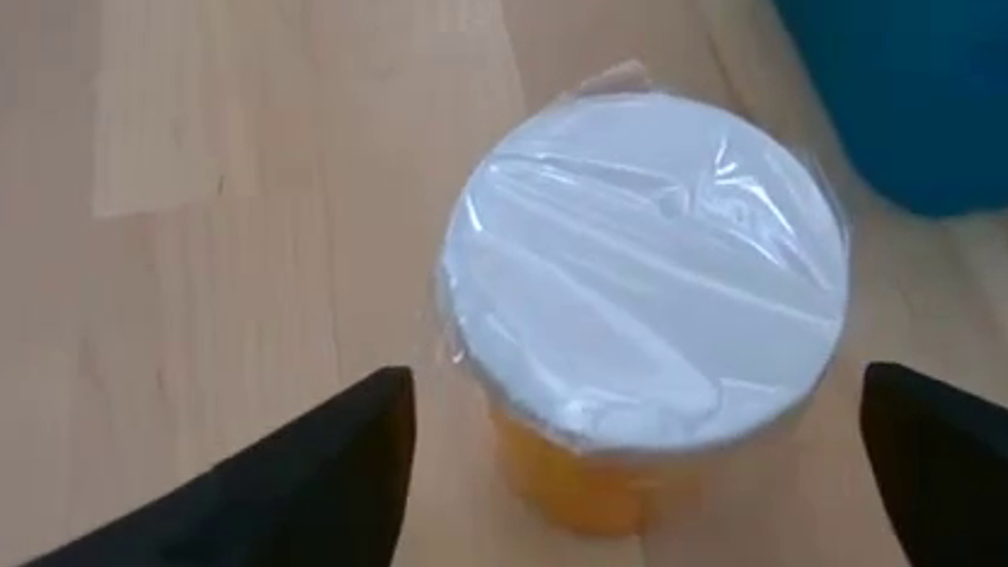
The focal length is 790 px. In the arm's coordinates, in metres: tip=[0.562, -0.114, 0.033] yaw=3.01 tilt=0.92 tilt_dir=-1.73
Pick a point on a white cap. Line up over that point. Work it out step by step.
White cap: pixel (643, 282)
Going straight down, the gripper lands at: (657, 407)
Gap right in the image ≈ -0.005 m
Gap up in the image ≈ 0.004 m
Image right, in the arm's axes = (cos(yaw), sin(yaw)) = (cos(3.01), sin(3.01)) = (-0.991, 0.131)
Image up, in the arm's axes = (-sin(yaw), cos(yaw)) = (-0.131, -0.991)
Move = gap right × image right + gap up × image up = -0.005 × (-0.991, 0.131) + 0.004 × (-0.131, -0.991) = (0.004, -0.005) m
New position = tip + move = (0.562, -0.114) + (0.004, -0.005) = (0.566, -0.119) m
Distance to move = √(0.004² + (-0.005)²) = 0.006 m
Already lined up (within 0.02 m)? 0.006 < 0.02, so yes
